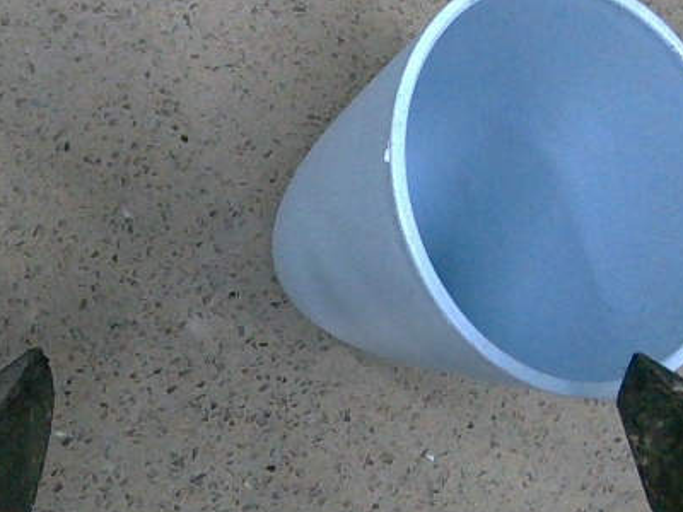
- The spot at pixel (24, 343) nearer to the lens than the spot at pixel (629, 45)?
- no
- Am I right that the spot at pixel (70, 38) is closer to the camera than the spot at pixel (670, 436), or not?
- no
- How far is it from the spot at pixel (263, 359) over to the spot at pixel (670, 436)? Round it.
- roughly 13 cm
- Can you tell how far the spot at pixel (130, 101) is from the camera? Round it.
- roughly 20 cm
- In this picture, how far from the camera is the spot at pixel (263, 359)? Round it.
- roughly 21 cm
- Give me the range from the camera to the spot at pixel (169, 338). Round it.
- roughly 19 cm
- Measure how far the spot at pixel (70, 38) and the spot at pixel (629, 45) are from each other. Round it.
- roughly 15 cm
